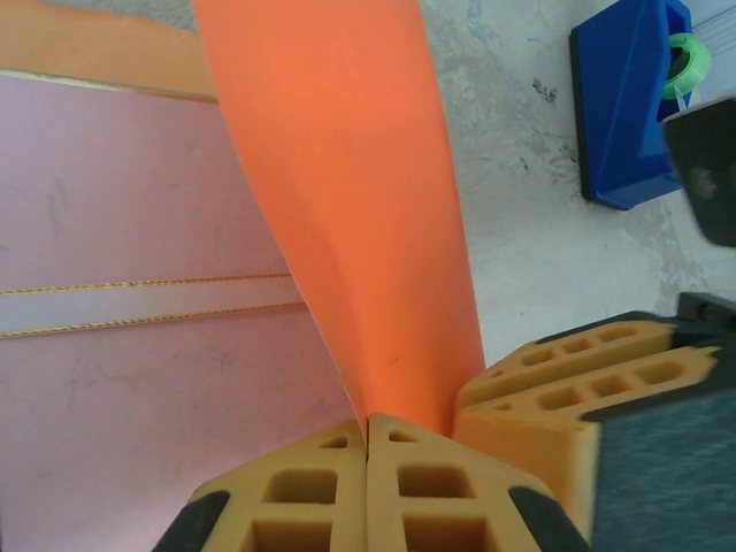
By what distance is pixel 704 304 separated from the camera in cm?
13.8

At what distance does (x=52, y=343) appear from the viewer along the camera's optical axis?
154mm

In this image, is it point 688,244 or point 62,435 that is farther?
point 688,244

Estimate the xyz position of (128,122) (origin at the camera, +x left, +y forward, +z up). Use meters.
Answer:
(0.094, 0.177, 0.060)

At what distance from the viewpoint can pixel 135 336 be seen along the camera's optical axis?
16.9cm

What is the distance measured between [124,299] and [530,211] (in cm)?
25.8

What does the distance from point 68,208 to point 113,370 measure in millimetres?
62

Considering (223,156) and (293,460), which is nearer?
(293,460)

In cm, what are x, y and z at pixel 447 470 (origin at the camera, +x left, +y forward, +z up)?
(-1.3, 7.1, -3.1)

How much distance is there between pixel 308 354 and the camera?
207mm

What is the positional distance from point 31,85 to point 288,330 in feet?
0.441

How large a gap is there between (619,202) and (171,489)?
365 mm

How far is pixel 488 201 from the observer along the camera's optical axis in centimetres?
28.9

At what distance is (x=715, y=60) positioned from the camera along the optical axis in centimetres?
56.8

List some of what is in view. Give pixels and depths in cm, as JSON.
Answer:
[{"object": "gift box", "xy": [127, 345], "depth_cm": 16.7}]

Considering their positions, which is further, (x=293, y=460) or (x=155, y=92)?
(x=155, y=92)

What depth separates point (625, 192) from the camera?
33.9 centimetres

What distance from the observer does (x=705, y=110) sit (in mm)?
118
